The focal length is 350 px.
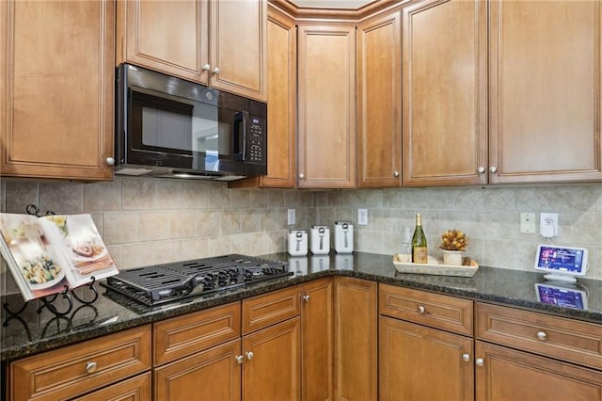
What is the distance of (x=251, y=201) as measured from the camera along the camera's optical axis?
2.43 m

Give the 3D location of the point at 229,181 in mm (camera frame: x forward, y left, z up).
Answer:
(2207, 455, 122)

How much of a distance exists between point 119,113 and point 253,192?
1.13 meters

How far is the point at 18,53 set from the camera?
1202 mm

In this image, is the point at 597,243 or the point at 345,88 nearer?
the point at 597,243

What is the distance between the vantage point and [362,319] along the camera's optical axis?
1979mm

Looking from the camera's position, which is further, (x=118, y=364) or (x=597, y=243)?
(x=597, y=243)

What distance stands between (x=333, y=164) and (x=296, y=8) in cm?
101

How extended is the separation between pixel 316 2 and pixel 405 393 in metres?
2.41

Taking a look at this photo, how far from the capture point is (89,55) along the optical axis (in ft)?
4.54

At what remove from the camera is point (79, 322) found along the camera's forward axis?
45.6 inches

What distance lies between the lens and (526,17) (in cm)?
165

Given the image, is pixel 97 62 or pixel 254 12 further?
pixel 254 12

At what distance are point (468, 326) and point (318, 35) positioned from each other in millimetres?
1908

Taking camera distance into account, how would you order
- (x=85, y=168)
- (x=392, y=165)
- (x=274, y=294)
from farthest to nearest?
(x=392, y=165) > (x=274, y=294) > (x=85, y=168)

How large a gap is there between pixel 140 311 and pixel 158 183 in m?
0.86

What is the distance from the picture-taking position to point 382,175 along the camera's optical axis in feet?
7.17

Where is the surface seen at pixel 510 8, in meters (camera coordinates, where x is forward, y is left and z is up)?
(1.70, -1.02, 0.94)

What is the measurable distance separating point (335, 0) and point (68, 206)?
6.43ft

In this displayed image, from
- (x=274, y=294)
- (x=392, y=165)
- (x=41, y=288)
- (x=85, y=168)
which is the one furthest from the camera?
(x=392, y=165)

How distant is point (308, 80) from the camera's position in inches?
89.5

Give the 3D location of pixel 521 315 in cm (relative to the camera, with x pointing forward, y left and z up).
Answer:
(146, -92, -48)

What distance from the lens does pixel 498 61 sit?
173 cm
